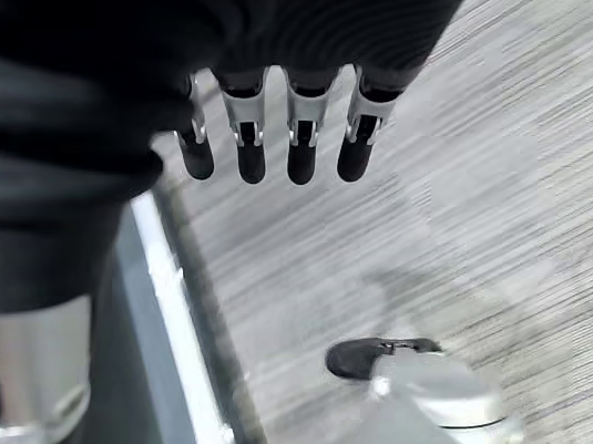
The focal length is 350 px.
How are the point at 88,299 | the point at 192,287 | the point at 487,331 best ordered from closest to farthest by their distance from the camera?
the point at 88,299
the point at 487,331
the point at 192,287

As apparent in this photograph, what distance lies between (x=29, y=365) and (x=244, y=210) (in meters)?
0.64

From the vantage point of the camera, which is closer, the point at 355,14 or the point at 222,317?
the point at 355,14

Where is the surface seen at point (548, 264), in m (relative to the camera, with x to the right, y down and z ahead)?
(0.360, 0.062, 0.528)

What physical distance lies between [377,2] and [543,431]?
1.973 feet

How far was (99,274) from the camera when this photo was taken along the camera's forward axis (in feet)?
0.22

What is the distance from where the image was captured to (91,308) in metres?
0.07

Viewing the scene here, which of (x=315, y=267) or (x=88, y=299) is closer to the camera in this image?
(x=88, y=299)

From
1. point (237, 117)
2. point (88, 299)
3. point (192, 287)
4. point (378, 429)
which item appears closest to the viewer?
point (88, 299)

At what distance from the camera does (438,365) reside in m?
0.34

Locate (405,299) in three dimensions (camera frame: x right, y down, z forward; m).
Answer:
(0.171, 0.124, 0.562)

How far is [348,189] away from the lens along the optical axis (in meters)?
0.64

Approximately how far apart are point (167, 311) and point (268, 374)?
0.704 feet

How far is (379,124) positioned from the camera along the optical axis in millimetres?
157

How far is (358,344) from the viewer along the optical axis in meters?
0.54

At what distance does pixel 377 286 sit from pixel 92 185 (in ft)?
1.83

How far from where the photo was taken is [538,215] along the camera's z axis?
549mm

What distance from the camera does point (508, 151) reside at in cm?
58.4

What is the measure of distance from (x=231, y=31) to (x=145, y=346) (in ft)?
2.12

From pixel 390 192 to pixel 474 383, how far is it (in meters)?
0.35

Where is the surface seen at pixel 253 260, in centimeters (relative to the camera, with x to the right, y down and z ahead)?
(-8.3, 7.4, 65.6)

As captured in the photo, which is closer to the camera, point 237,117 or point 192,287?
point 237,117

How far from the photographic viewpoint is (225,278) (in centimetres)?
66.7
